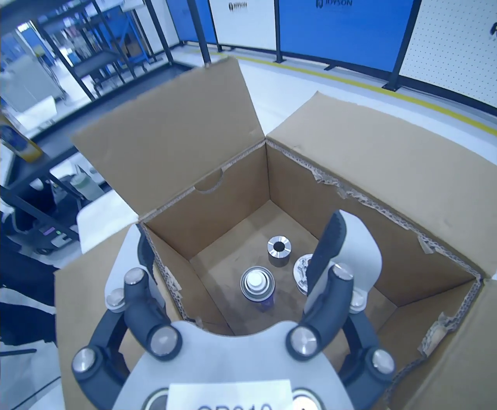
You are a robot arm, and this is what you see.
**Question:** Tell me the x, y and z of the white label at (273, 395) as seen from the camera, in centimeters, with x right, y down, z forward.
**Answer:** (0.9, 4.9, 4.8)

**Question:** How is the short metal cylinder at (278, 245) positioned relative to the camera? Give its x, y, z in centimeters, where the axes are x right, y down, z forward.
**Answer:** (6.2, 6.2, 30.8)

